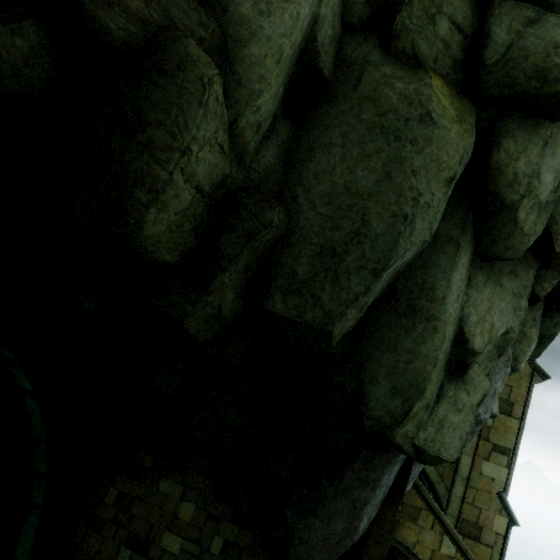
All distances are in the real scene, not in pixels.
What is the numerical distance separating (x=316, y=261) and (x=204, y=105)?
311cm

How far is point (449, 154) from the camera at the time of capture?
7.21 meters

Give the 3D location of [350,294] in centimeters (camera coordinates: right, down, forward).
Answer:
(124, 28, 683)

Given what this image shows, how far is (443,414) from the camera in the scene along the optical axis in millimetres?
8123

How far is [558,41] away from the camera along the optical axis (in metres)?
7.64

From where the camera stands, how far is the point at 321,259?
7164mm

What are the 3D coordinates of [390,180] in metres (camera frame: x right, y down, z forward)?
(1.95, -1.71, 7.04)

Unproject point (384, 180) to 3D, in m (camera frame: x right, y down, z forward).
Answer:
(1.85, -1.71, 7.07)

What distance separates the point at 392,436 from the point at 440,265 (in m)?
3.61

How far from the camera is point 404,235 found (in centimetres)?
680

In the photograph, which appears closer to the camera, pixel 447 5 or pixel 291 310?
pixel 291 310

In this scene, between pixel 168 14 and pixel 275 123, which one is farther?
pixel 275 123

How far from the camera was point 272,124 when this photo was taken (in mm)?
7116

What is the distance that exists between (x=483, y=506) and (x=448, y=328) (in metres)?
12.3

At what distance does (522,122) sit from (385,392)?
5.92 metres

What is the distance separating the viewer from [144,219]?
5.02 m

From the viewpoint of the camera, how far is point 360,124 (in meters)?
7.34

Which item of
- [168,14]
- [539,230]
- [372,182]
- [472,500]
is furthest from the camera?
[472,500]

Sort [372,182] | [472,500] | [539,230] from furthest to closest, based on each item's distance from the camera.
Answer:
[472,500], [539,230], [372,182]

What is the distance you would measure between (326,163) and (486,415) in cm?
771

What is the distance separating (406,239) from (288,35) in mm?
3622

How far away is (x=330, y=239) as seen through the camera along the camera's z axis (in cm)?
716

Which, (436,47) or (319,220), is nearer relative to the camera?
(319,220)
